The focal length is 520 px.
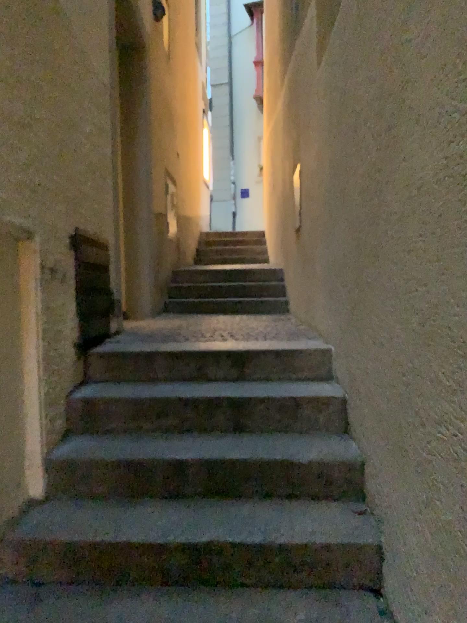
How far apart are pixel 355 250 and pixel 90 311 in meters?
1.52

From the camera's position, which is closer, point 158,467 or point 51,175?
point 158,467

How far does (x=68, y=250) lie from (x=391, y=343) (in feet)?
5.25

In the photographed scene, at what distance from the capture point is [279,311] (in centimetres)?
495

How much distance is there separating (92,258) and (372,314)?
1695 mm

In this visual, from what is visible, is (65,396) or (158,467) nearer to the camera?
(158,467)

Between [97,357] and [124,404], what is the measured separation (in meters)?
0.47

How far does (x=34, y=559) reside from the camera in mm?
1840

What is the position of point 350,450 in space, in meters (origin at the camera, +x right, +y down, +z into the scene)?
(0.49, 0.61, 2.19)

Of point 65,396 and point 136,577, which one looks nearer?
point 136,577

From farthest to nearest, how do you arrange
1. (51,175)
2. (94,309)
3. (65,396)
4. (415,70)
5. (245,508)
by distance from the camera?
(94,309) → (65,396) → (51,175) → (245,508) → (415,70)

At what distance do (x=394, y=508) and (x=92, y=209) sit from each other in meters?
2.25

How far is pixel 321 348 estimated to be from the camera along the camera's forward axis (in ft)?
9.28

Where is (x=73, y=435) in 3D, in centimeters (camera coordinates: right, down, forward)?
(-73, 60, 238)

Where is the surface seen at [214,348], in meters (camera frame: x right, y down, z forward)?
(-0.10, 0.24, 2.88)

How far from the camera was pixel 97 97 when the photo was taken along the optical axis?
3.01 m

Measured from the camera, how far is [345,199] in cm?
238

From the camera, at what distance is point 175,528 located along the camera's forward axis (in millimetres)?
1908

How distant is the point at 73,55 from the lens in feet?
8.57

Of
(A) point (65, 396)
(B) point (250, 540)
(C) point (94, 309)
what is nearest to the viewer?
(B) point (250, 540)

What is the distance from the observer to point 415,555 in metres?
1.39

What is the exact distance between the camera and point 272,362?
280cm

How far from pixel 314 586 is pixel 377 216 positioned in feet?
4.21
